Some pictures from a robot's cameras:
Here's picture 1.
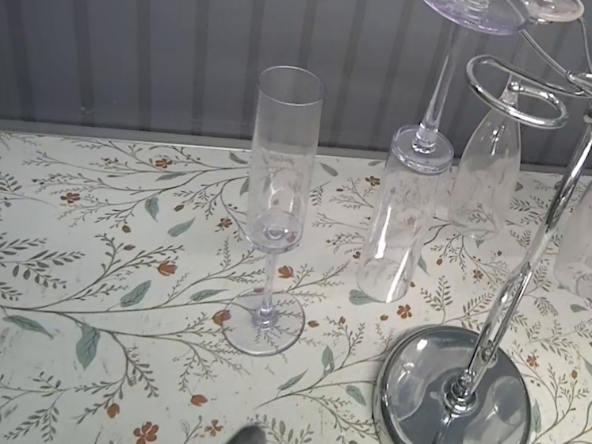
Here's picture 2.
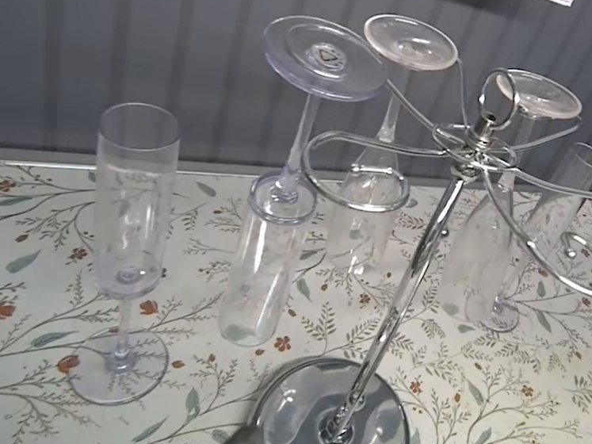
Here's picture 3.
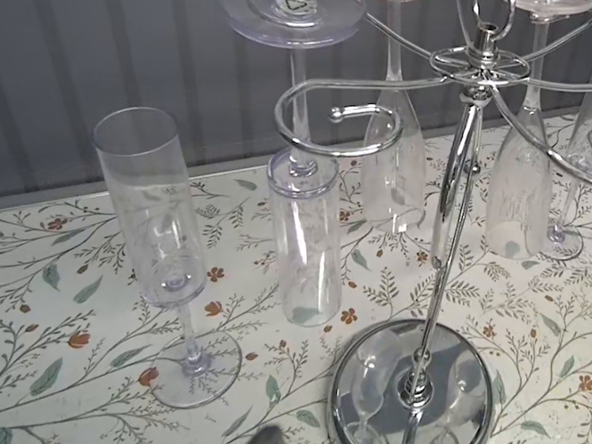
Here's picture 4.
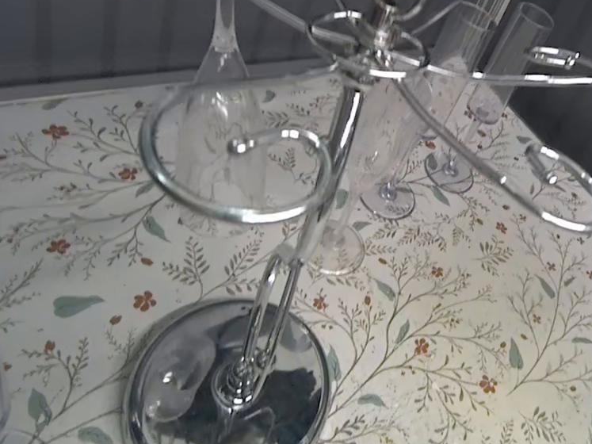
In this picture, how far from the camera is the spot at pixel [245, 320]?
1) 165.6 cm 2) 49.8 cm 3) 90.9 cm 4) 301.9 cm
2) 49.8 cm
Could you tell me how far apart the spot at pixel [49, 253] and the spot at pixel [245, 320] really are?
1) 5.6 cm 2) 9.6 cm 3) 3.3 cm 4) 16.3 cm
4) 16.3 cm
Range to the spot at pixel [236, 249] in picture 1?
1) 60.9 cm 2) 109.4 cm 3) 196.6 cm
1) 60.9 cm
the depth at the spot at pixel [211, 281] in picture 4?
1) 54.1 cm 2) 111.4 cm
1) 54.1 cm
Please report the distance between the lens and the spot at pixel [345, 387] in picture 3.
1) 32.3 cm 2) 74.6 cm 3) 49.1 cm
3) 49.1 cm
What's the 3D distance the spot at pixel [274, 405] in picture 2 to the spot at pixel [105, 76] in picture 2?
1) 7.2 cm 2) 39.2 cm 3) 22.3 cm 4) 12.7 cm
2) 39.2 cm
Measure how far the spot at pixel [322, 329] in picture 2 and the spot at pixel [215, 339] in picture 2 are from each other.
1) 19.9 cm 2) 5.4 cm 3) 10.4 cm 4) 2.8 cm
3) 10.4 cm
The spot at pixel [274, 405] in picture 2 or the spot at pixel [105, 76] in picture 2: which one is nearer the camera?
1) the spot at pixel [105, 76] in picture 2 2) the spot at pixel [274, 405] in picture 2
2) the spot at pixel [274, 405] in picture 2
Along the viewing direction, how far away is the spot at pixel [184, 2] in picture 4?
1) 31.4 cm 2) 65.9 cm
2) 65.9 cm
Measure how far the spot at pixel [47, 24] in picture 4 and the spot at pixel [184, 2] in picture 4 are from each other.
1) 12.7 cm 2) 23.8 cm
1) 12.7 cm
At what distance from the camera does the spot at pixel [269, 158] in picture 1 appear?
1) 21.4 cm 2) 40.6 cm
2) 40.6 cm
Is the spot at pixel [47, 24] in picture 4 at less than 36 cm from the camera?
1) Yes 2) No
2) No
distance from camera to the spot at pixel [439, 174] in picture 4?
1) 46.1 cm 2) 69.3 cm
2) 69.3 cm
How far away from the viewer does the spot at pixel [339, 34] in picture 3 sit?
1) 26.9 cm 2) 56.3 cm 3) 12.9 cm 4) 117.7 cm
1) 26.9 cm
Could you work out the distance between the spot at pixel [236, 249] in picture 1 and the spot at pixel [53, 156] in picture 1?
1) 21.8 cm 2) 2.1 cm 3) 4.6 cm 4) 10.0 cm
1) 21.8 cm
